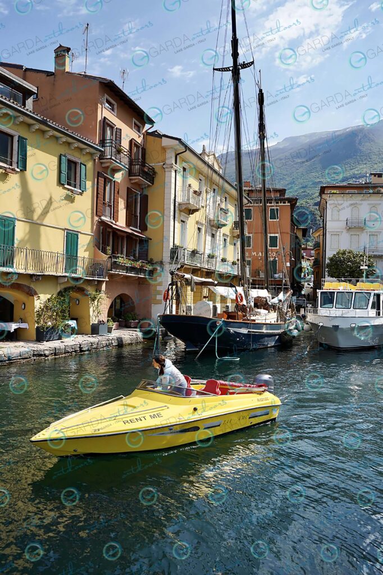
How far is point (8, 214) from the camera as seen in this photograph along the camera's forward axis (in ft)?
65.4

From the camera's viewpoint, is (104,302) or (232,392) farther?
(104,302)

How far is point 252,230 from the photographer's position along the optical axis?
186 feet

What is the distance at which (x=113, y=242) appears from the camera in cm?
2906

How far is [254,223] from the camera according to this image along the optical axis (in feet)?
186

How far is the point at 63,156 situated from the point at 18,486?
19.0 metres

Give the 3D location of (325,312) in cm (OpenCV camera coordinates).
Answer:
(760, 141, 2578)

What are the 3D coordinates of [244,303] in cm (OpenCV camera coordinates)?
(294, 89, 2533)

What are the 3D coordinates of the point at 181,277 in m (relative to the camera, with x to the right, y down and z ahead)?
(-0.49, -0.49, 22.92)

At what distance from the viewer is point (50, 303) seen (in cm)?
2169

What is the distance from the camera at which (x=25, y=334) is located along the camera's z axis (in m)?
21.2

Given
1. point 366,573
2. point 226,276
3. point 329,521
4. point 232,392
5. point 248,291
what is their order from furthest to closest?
point 226,276 → point 248,291 → point 232,392 → point 329,521 → point 366,573

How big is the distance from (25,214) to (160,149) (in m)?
14.0

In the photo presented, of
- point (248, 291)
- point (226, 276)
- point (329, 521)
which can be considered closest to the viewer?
point (329, 521)

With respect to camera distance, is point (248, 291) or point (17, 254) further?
point (248, 291)

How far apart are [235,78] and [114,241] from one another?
1203cm

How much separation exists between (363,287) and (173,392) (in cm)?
2034

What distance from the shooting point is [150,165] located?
3206 centimetres

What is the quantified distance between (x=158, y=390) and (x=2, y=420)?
3.87 meters

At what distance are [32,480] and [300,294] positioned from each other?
2667 inches

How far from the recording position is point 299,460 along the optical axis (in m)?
8.78

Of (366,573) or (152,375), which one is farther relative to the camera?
(152,375)

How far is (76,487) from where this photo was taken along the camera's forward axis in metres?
7.35
